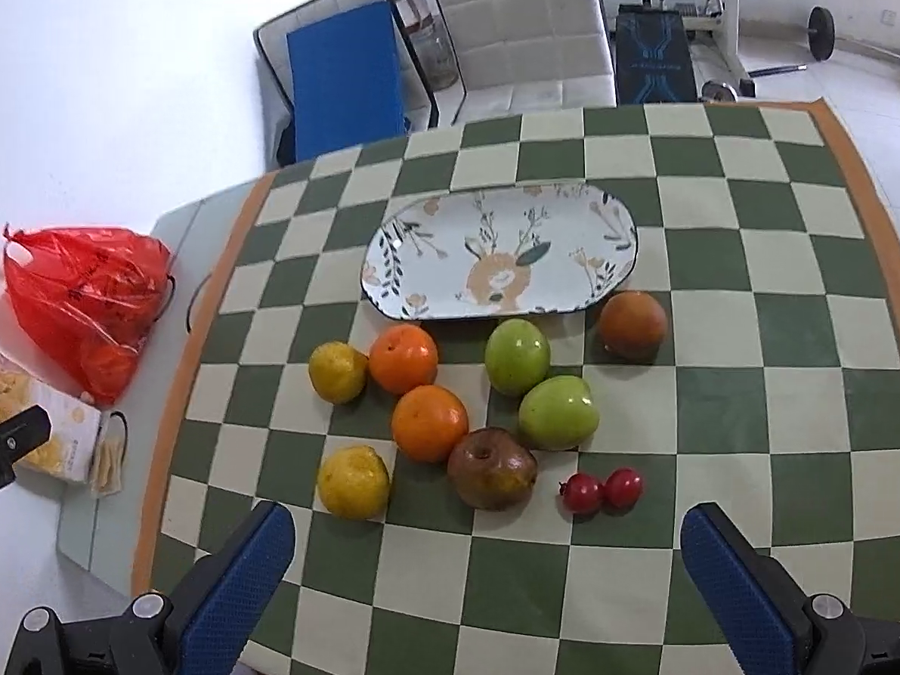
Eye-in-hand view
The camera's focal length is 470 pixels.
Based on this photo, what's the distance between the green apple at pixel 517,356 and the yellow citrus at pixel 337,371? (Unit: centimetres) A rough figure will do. Close to 17 centimetres.
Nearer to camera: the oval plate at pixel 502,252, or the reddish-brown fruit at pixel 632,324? The reddish-brown fruit, it seems.
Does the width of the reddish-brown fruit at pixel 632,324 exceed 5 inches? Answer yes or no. No.
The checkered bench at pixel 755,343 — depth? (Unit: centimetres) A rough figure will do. I'd estimate 36 centimetres.
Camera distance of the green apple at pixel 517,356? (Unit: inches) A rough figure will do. Maybe 14 inches.
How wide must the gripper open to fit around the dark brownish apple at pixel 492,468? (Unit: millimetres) 64 millimetres or so.
